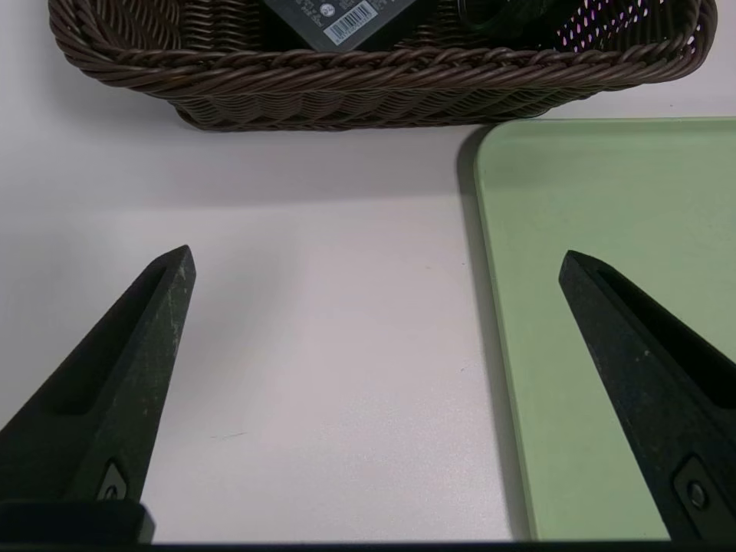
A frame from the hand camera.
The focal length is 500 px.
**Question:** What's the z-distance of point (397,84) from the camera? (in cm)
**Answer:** 21.1 centimetres

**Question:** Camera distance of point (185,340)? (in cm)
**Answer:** 26.0 centimetres

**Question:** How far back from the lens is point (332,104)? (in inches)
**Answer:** 10.6 inches

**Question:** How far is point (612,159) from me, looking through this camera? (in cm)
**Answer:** 33.4 centimetres

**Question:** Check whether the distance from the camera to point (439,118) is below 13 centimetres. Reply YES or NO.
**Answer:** NO

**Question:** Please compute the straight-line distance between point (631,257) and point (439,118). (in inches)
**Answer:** 5.8 inches

